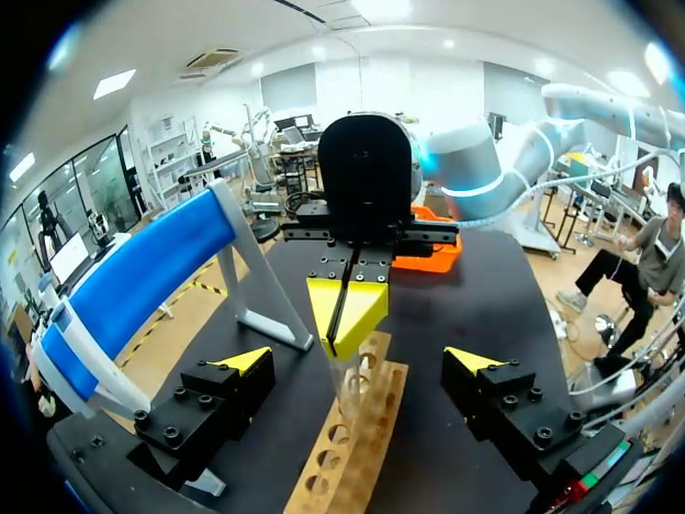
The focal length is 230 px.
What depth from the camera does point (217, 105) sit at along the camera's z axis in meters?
3.886

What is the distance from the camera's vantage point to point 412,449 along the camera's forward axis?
20.7 centimetres

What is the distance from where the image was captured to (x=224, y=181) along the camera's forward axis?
238 mm

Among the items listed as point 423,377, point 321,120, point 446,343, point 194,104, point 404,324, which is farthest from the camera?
point 321,120

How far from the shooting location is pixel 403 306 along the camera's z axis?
41.1 cm

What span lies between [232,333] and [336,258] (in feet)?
1.128

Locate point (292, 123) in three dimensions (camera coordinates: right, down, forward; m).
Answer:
(-1.246, -3.238, 4.908)

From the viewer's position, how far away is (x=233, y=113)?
436.2 cm

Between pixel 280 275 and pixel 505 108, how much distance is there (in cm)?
559.8

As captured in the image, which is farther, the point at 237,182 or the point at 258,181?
the point at 237,182

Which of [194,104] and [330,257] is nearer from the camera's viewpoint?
[330,257]

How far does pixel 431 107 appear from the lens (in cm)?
388.6

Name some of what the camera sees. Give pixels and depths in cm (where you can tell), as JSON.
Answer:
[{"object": "glass test tube", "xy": [350, 381]}, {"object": "wooden rack", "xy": [372, 431], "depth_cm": 22.7}]

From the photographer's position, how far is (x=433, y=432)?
0.222 metres

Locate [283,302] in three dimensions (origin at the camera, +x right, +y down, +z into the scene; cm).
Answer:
(-8.3, 6.3, 31.6)

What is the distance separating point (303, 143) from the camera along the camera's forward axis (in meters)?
2.267

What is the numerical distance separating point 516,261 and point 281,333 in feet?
1.876

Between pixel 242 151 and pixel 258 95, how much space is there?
332.0cm
